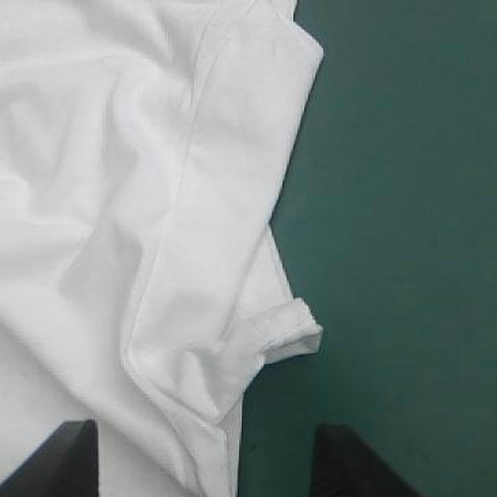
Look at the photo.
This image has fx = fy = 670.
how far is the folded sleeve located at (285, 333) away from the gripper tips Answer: 18.7 centimeters
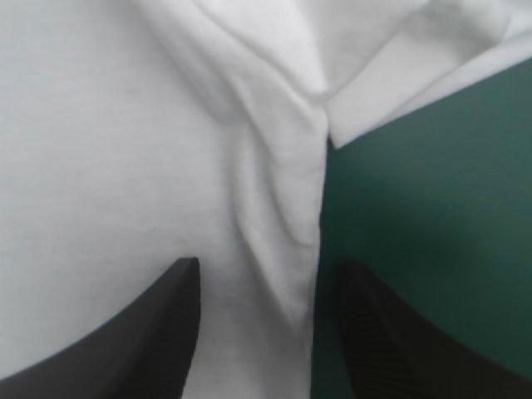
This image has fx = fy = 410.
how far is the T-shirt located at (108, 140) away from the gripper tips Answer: 6.3 centimeters
